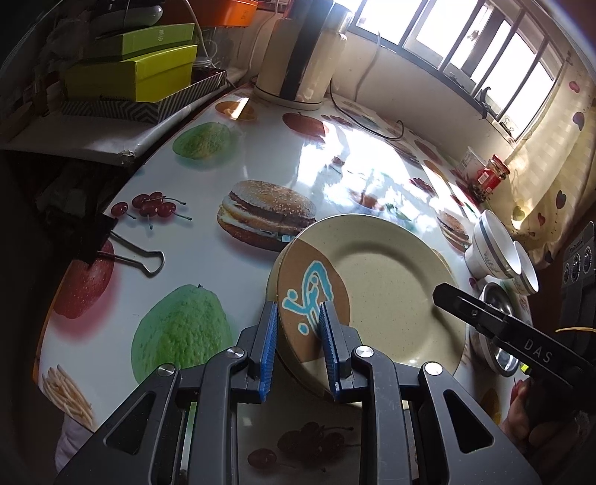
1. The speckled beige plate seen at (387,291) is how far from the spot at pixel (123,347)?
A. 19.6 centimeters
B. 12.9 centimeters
A. 19.6 centimeters
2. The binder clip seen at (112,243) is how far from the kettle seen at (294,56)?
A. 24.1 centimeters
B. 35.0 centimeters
B. 35.0 centimeters
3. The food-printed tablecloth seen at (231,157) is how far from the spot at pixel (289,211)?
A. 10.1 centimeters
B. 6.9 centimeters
A. 10.1 centimeters
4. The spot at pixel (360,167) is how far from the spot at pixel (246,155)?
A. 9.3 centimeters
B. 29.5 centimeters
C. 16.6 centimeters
C. 16.6 centimeters
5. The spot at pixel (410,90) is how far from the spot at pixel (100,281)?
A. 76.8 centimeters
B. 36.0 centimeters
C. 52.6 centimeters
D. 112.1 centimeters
A. 76.8 centimeters
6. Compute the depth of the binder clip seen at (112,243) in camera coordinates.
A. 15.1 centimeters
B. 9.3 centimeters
A. 15.1 centimeters
